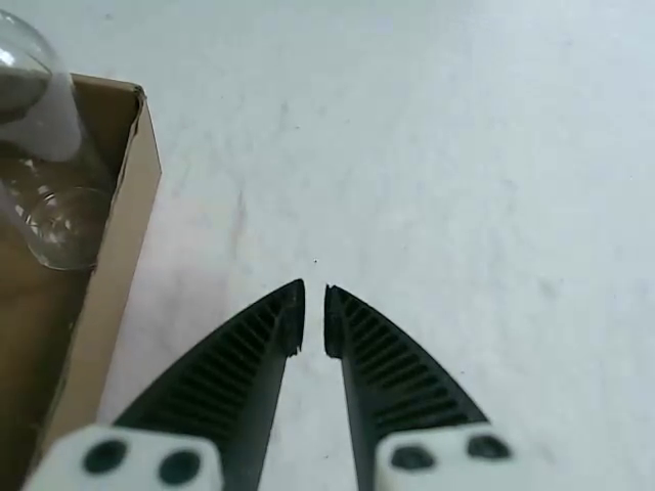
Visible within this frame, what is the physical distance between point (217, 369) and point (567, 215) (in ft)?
0.725

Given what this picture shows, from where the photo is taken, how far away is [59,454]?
0.071 m

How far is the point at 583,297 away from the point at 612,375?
3.9cm

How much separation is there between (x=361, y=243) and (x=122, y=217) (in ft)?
0.348

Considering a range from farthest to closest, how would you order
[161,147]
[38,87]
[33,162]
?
[161,147], [33,162], [38,87]

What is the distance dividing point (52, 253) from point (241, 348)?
121 millimetres

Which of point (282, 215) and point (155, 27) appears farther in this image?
point (155, 27)

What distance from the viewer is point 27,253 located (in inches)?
7.29

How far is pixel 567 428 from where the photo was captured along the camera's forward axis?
0.193 metres

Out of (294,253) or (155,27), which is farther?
(155,27)

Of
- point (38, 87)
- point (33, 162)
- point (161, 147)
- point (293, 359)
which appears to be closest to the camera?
point (38, 87)

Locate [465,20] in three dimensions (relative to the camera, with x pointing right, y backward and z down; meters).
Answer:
(0.090, -0.330, -0.160)

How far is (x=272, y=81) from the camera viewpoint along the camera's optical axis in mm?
264

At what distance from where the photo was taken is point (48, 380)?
165 mm

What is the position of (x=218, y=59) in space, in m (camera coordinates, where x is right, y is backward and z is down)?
(-0.069, -0.264, -0.106)

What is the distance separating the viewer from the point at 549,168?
27.0 centimetres

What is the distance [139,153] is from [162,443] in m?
0.119

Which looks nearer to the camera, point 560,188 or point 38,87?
point 38,87

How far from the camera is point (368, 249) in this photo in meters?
0.219

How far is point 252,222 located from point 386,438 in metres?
0.151

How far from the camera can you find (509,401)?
194 mm

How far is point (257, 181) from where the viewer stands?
22.7cm

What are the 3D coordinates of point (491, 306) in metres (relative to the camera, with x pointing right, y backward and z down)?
(0.071, -0.216, 0.028)
